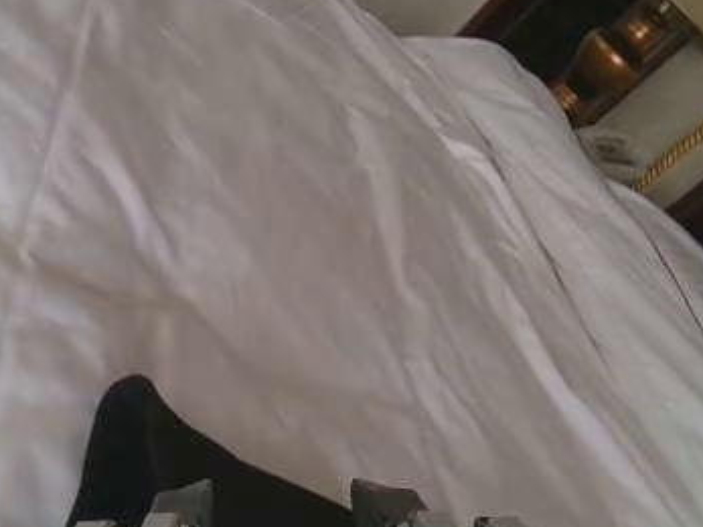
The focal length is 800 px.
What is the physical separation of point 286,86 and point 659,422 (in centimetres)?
63.1

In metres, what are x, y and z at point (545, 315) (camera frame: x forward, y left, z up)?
(1.114, -0.257, -0.071)

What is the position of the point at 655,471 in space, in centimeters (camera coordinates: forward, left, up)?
(96.1, -34.9, -24.2)

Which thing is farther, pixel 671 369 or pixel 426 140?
pixel 426 140

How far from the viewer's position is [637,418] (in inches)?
41.73

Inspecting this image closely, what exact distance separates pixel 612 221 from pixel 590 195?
0.06 metres

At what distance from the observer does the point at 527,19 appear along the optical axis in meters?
3.80

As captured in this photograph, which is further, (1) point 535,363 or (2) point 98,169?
(1) point 535,363

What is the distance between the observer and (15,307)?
42.2 centimetres

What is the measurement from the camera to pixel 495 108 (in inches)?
64.10

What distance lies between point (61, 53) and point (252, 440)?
0.35 meters

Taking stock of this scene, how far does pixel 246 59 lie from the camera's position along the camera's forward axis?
38.08 inches

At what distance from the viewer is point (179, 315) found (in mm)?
555

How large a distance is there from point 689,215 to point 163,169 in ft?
6.70

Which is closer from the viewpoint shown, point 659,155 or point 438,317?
point 438,317

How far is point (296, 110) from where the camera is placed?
38.03 inches

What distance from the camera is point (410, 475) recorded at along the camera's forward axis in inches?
25.29
